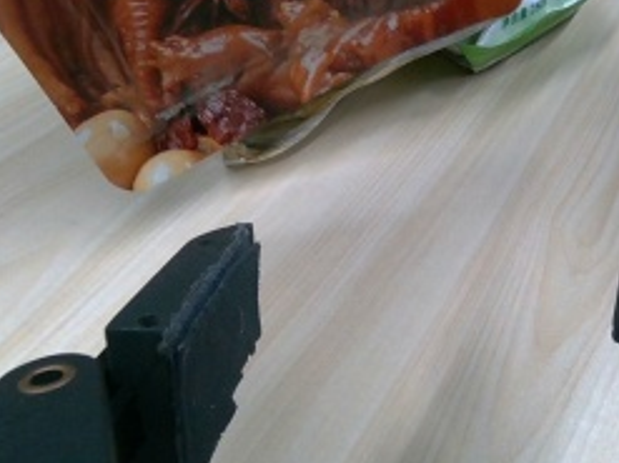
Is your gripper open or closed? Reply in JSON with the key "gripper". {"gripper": "open"}
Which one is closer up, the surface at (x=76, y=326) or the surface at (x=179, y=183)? The surface at (x=76, y=326), by the look of it.
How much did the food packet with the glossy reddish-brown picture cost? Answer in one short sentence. I can't tell its price from this photo.
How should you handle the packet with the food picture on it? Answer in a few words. Grip it gently, without puncturing it.
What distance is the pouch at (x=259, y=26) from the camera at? Roughly 18.0 cm from the viewpoint.
